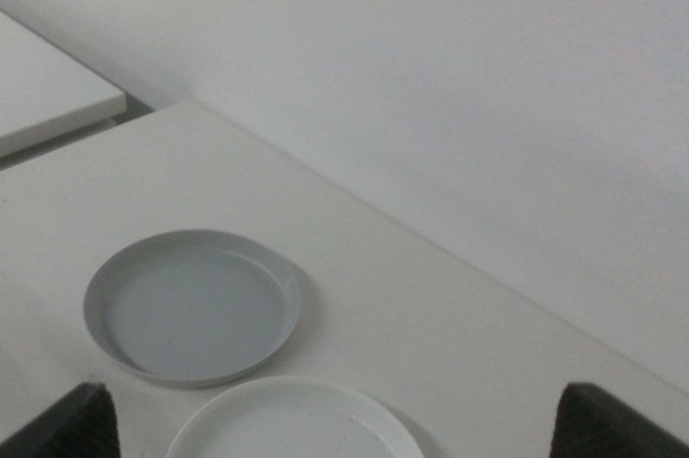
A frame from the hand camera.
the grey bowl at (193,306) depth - 62 centimeters
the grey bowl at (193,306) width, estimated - 19 centimeters
